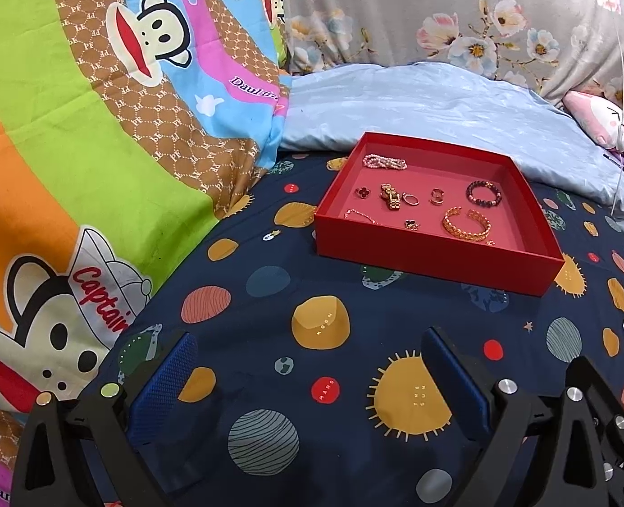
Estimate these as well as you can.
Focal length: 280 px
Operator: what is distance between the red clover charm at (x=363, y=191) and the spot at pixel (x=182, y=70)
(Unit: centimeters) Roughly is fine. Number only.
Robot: 37
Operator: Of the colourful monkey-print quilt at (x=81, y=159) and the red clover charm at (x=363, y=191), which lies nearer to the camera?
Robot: colourful monkey-print quilt
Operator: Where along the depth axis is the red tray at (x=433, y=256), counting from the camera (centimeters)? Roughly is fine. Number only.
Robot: 22
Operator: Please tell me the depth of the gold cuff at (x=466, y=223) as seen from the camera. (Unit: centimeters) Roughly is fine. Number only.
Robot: 29
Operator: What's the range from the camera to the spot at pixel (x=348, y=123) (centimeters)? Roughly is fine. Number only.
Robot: 46
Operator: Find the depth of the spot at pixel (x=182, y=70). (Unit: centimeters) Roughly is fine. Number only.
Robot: 37
